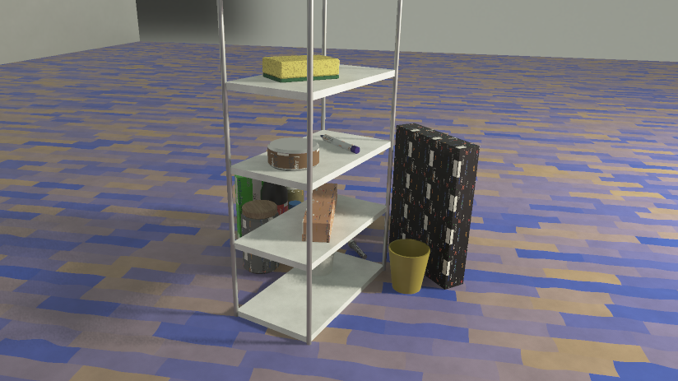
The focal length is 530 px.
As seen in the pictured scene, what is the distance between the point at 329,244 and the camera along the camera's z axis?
90.2 centimetres

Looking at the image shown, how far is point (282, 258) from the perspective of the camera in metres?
0.86

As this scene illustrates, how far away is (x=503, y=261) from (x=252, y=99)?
1.95 metres

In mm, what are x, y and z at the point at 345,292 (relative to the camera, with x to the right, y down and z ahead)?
(12, 197, 1016)

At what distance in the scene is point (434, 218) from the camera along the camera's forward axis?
1.05 metres

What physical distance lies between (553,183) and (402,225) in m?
0.76

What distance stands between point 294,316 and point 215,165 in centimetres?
93.8

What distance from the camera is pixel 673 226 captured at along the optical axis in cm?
137.6

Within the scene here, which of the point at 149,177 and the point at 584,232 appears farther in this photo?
the point at 149,177

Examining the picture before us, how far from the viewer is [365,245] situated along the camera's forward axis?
1.23 metres

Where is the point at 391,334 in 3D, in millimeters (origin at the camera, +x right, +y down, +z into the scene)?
(90, 249, 913)

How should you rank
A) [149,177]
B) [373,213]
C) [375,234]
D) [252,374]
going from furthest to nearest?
[149,177], [375,234], [373,213], [252,374]

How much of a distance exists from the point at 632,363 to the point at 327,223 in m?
0.54

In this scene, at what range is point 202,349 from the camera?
86.3 cm

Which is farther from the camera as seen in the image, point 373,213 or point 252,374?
point 373,213

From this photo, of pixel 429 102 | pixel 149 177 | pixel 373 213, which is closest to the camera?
pixel 373 213

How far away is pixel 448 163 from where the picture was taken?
0.99 m

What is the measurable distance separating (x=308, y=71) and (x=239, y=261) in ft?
1.83

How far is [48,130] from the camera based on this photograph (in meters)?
2.14

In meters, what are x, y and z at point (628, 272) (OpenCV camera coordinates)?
(0.623, 0.177, 1.139)

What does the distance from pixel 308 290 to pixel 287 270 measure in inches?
10.94

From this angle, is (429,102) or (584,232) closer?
(584,232)

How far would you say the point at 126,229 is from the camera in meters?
1.28
